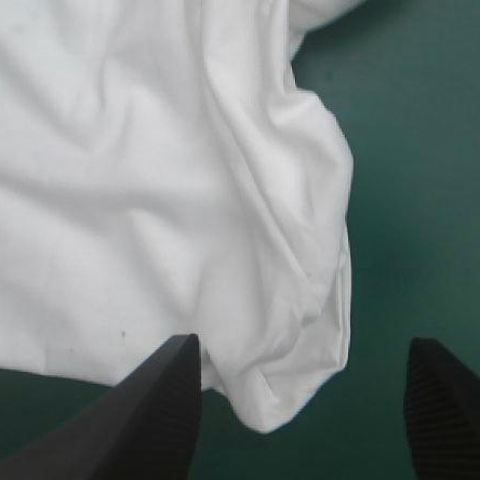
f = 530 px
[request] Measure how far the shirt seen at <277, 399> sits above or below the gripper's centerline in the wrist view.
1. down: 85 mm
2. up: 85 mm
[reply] 1
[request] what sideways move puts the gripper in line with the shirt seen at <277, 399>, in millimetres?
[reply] left: 11 mm
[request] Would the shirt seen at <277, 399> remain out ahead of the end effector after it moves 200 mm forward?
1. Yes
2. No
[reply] 2
